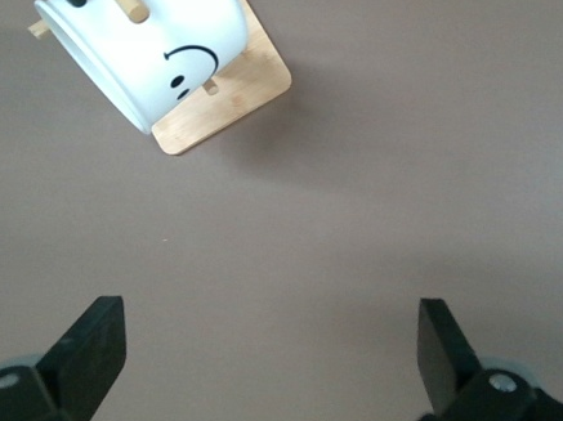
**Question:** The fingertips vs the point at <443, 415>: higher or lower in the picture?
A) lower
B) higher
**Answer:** B

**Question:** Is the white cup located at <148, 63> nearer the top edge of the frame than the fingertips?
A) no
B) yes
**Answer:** B

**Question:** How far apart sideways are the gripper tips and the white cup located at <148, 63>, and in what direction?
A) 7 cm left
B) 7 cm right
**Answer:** A

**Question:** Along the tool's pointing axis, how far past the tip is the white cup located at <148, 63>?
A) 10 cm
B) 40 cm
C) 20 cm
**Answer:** A

